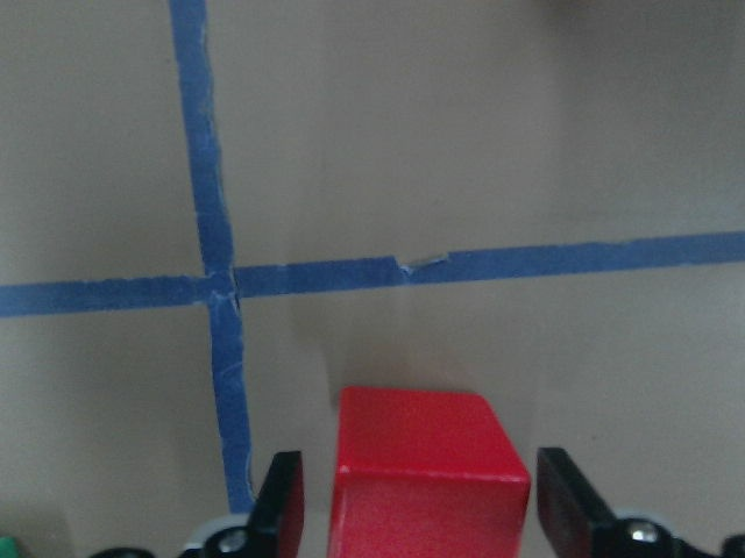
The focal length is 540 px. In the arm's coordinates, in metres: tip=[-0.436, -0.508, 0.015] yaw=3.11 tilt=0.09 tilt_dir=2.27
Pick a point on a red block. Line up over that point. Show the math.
Red block: at (433, 485)
Where the gripper would land: (417, 474)
Error right in the image ~ 0.002 m
Error up in the image ~ 0.011 m (measured parallel to the ground, though from here the point appears below the landing spot)
Image right, in the arm's axes = (cos(yaw), sin(yaw)) = (cos(3.11), sin(3.11)) = (-1.000, 0.032)
Image up, in the arm's axes = (-sin(yaw), cos(yaw)) = (-0.032, -1.000)
Move = error right * image right + error up * image up = 0.002 * (-1.000, 0.032) + 0.011 * (-0.032, -1.000) = (-0.002, -0.011) m
New position = tip + move = (-0.436, -0.508) + (-0.002, -0.011) = (-0.438, -0.519) m
Length of the move = sqrt((-0.002)**2 + (-0.011)**2) = 0.011 m
Lined up before the move (within 0.02 m)? 0.011 < 0.02, so yes
